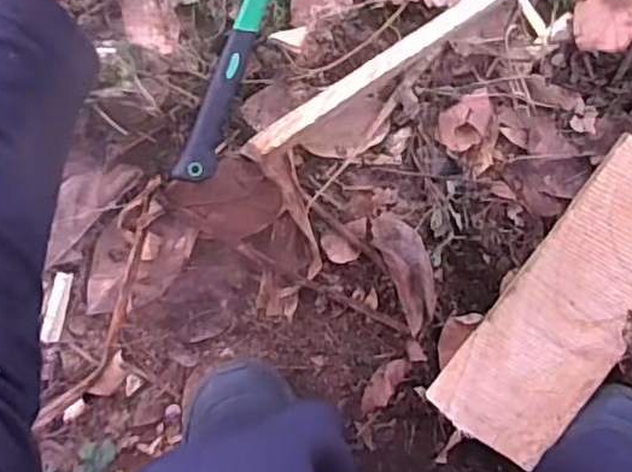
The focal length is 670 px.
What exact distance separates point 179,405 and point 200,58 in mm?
313

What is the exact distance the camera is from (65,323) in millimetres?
633

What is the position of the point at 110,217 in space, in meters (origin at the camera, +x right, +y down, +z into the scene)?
(-0.180, -0.018, 0.622)

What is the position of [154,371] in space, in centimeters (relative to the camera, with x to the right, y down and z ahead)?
(-14.3, 12.0, 64.4)

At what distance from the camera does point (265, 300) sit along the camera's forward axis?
2.110 feet

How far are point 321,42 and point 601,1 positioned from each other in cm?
26.8

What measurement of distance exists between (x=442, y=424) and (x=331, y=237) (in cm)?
20.4

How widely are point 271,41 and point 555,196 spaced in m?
0.30

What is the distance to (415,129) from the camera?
62.1 centimetres

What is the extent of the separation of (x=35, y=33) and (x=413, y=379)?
1.414ft

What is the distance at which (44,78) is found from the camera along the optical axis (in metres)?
0.41

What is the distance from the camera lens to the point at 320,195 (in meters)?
0.63

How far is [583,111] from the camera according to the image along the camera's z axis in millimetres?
616

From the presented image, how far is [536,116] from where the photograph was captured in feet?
2.01

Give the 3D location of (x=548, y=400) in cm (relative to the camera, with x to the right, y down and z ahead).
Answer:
(21.5, 15.1, 62.2)

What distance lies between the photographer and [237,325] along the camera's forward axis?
646 millimetres

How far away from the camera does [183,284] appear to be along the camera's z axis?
63.9 centimetres

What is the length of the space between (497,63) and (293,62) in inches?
7.47
